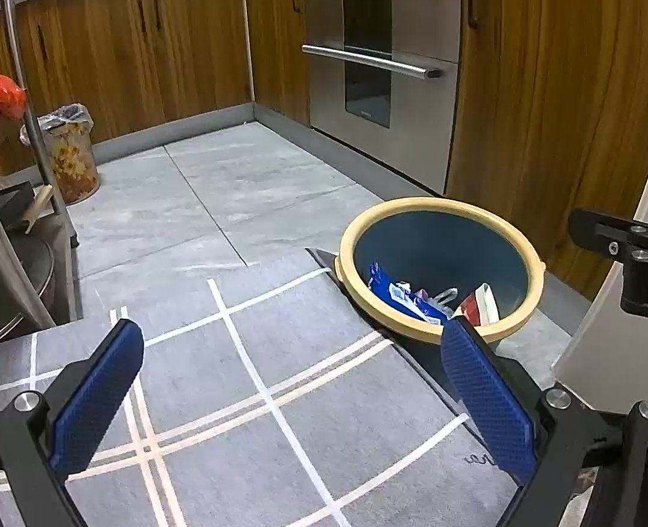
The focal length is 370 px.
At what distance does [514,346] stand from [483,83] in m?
0.506

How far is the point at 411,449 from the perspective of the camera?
28.5cm

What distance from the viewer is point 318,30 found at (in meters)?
0.951

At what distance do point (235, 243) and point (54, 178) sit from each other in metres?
0.519

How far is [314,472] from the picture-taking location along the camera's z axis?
0.273 m

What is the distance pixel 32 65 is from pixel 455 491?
1620mm

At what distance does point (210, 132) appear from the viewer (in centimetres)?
151.6

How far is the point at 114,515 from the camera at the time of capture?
0.220 meters

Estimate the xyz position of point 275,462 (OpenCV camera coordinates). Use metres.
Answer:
(-0.037, 0.170, 0.280)

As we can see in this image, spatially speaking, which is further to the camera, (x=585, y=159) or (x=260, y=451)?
(x=585, y=159)

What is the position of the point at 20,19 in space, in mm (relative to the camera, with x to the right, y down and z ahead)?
(-1083, -852, 765)

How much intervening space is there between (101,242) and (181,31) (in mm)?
911

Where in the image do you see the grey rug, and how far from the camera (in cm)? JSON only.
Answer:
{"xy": [233, 405], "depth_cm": 32.4}

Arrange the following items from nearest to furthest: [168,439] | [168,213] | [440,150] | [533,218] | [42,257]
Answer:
[168,439] → [42,257] → [533,218] → [440,150] → [168,213]

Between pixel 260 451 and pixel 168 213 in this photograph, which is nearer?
pixel 260 451

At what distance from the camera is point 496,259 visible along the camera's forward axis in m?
0.504

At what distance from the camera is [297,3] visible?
3.191 ft

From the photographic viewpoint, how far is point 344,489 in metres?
0.261
